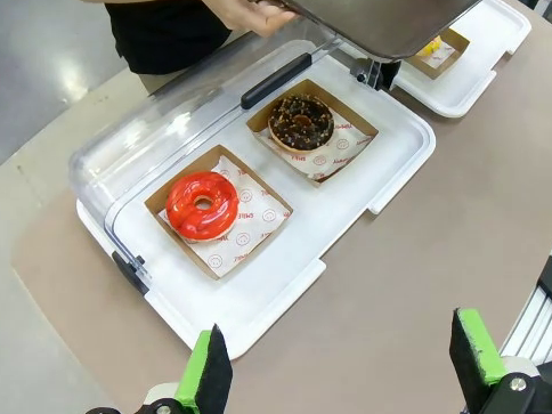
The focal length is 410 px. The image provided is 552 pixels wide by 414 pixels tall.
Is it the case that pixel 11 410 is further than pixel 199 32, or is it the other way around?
pixel 11 410

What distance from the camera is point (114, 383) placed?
1.435 feet

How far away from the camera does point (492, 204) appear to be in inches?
22.18

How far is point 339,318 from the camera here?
48.5 cm

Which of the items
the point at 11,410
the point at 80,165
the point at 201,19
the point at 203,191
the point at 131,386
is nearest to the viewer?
the point at 80,165

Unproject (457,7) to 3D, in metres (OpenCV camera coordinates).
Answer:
(0.225, -0.253, 0.443)

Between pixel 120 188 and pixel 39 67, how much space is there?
2.017 metres

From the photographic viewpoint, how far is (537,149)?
0.617 m

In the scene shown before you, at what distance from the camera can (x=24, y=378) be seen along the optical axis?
1204mm

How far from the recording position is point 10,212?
1.491 meters

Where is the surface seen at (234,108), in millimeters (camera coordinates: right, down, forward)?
(-40, -92, 379)

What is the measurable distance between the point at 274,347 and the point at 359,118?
0.339m

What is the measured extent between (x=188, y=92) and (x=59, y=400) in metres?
1.294

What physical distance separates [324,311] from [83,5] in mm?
2410

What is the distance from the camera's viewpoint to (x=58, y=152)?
5.358 feet

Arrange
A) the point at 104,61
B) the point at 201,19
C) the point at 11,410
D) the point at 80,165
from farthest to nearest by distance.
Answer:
the point at 104,61 → the point at 11,410 → the point at 201,19 → the point at 80,165

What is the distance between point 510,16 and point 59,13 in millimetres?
2366

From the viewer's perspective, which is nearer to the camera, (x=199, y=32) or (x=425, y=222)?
(x=425, y=222)

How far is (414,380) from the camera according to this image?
452mm

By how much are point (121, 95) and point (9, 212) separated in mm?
731

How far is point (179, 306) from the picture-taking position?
47.7 cm

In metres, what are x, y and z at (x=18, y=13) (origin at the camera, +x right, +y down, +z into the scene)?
(-1.670, -1.232, 2.083)

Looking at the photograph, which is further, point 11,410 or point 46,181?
point 46,181
